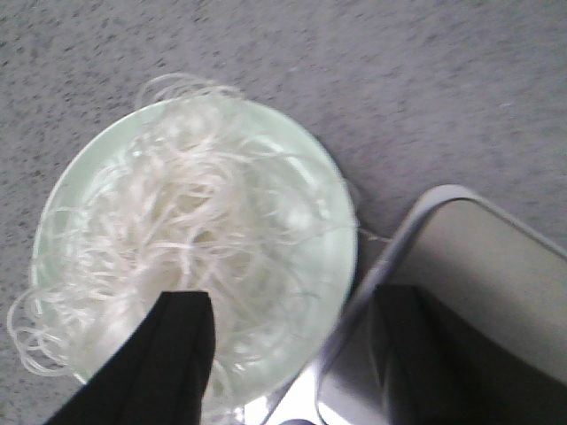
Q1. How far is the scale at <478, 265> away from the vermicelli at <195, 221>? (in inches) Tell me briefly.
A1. The scale at <478, 265> and the vermicelli at <195, 221> are 5.9in apart.

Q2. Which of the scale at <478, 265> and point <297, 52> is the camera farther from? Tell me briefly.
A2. Depth comparison of the scale at <478, 265> and point <297, 52>: the farther is point <297, 52>.

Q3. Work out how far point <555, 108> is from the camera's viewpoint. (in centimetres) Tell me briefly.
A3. In camera coordinates, point <555, 108> has a depth of 28.7cm.

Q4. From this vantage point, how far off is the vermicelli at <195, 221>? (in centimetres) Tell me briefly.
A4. From the viewpoint of this photo, the vermicelli at <195, 221> is 21.2cm away.

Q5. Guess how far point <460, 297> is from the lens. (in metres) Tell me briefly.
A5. The camera sees point <460, 297> at a depth of 0.230m.

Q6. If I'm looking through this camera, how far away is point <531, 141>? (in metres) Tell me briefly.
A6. In this image, the depth of point <531, 141> is roughly 0.283m.

